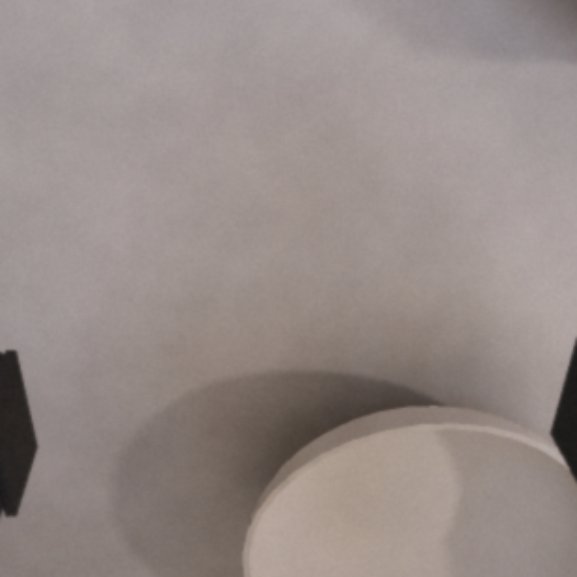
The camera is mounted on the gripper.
Can you tell me the distance from the gripper's fingers to the bowl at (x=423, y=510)?
A) 275 mm
B) 157 mm
C) 480 mm
D) 90 mm
Answer: A
what's the side-to-side gap from the fingers to the surface at (x=421, y=533)
A) right by 88 mm
B) left by 88 mm
Answer: A
in gripper frame, up/down to the surface at (x=421, y=533)?
A) up by 231 mm
B) down by 231 mm
Answer: B
Project the fingertip-to-surface at (x=421, y=533) vector onto the approach axis: how long is it?
A) 147 mm
B) 67 mm
Answer: A
fingers to the surface at (x=295, y=352) how far
A) 317 mm
B) 194 mm
C) 119 mm
Answer: B
